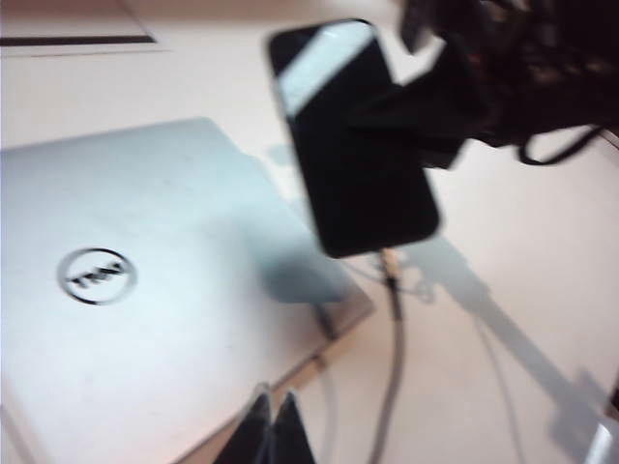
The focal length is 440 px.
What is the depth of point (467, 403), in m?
0.346
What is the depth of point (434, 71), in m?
0.277
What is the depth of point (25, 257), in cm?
25.5
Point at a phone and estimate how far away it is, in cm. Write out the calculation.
Position in the image: (366, 183)
Edges: (319, 25), (384, 247)
Apparent size = √((384 − 319)² + (247 − 25)²) = 231 px
Real size ≈ 15.5 cm
Distance = focal length × real size / apparent size = 440 × 15.5 / 231 = 29.5 cm
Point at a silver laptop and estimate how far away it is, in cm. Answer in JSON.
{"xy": [166, 285], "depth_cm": 28.0}
